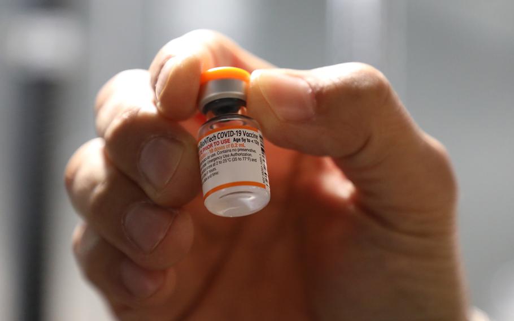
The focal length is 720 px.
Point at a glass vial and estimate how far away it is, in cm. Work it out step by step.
Location: (230, 147)
Edge pixels: (220, 68), (239, 216)
Size in pixels = sqrt((239 - 220)^2 + (216 - 68)^2) = 149 px
Actual size ≈ 3.6 cm
Distance = focal length * actual size / size in pixels = 720 * 3.6 / 149 = 17.4 cm
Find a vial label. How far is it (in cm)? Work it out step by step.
Location: (232, 159)
Edge pixels: (200, 166), (264, 151)
Size in pixels = sqrt((264 - 200)^2 + (166 - 151)^2) = 66 px
Actual size ≈ 1.6 cm
Distance = focal length * actual size / size in pixels = 720 * 1.6 / 66 = 17.5 cm
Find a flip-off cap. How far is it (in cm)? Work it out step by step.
Location: (222, 85)
Edge pixels: (198, 95), (249, 74)
Size in pixels = sqrt((249 - 198)^2 + (95 - 74)^2) = 55 px
Actual size ≈ 1.4 cm
Distance = focal length * actual size / size in pixels = 720 * 1.4 / 55 = 18.3 cm
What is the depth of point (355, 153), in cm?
20.4
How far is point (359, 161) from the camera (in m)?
0.20
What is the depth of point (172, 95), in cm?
18.3
